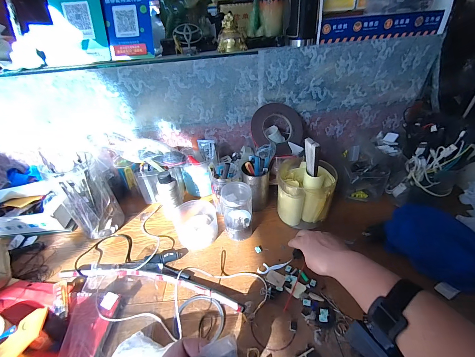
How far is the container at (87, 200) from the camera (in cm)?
55.4
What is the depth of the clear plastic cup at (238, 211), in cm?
52.7
